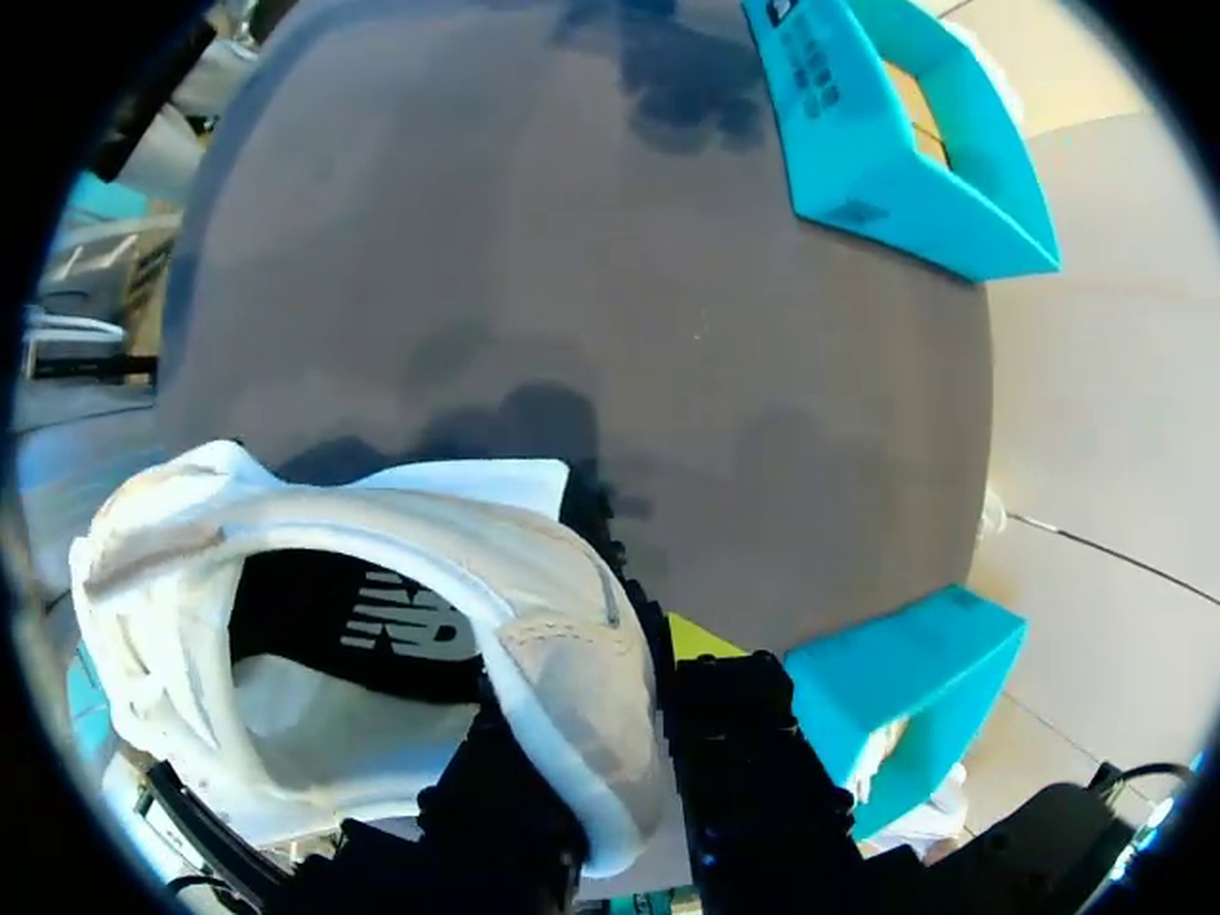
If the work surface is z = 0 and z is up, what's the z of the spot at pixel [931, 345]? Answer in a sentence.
Relative to the work surface, the height of the spot at pixel [931, 345] is 0.0 cm.

